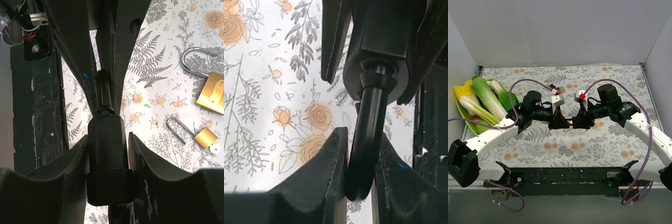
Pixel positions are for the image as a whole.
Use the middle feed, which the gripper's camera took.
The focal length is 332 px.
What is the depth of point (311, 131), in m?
0.347
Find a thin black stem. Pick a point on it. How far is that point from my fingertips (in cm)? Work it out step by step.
Where the fingertips would meet: pixel (360, 135), depth ≈ 14.9 cm
Thin black stem: pixel (368, 135), depth ≈ 10.9 cm
Ahead = object depth - fingertip depth = 10.9 - 14.9 = -4.0 cm
Right of the fingertips ≈ 0.3 cm
Down from the fingertips ≈ -0.5 cm
Straight-line distance = √(ahead² + right² + down²) = √((-4.0)² + 0.3² + (-0.5)²) = 4.0 cm
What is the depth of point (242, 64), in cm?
34.7
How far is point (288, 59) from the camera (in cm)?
36.7
